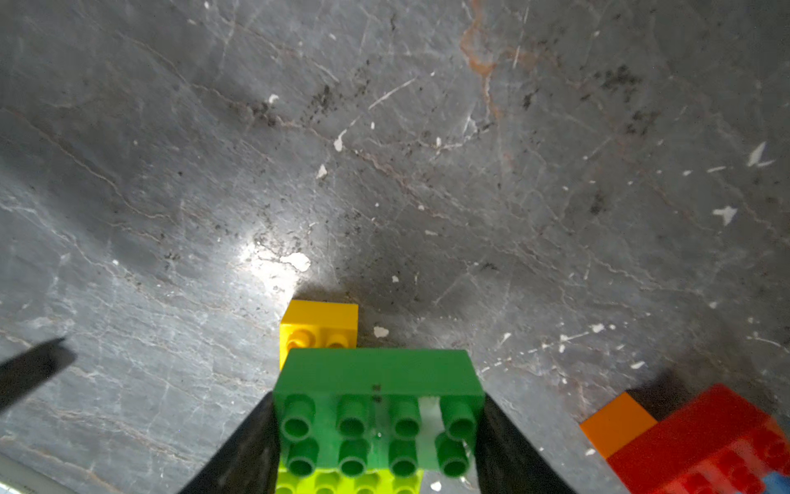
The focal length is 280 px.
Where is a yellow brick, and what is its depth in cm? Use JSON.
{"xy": [317, 325], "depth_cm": 11.3}
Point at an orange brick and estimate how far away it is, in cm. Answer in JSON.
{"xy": [621, 420], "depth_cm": 15.1}
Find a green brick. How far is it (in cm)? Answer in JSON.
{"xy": [374, 408], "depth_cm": 8.9}
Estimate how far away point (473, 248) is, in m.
0.127
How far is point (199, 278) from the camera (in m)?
0.125
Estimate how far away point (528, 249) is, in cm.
12.8
